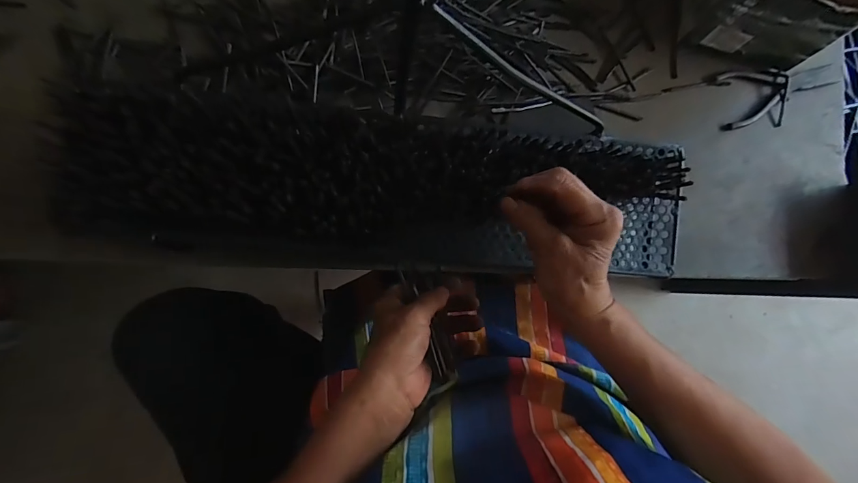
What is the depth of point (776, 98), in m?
0.53
